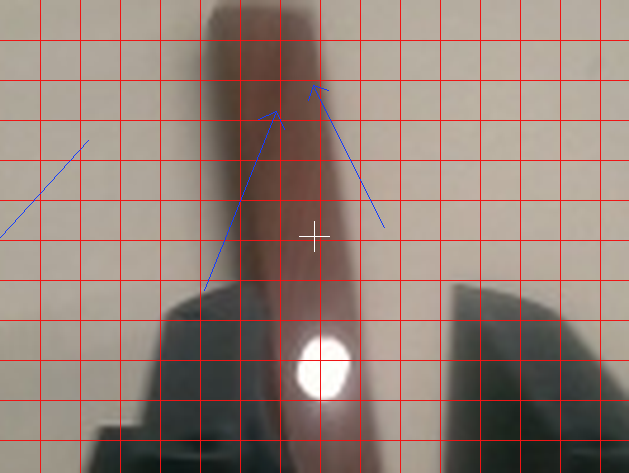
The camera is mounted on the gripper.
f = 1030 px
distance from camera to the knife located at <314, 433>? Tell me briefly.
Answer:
Close to 11.8 cm.
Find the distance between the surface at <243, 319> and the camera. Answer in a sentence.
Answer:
The camera is 9.8 cm from the surface at <243, 319>.
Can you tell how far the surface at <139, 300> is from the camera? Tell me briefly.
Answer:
Approximately 13.8 cm.
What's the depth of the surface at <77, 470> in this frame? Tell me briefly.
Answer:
Approximately 12.3 cm.
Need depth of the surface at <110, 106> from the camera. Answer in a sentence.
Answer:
It's roughly 15.3 cm from the lens.
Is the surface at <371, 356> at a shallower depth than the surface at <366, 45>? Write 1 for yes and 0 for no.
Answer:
1
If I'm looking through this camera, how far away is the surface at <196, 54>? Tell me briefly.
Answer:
Roughly 16.3 cm from the viewpoint.
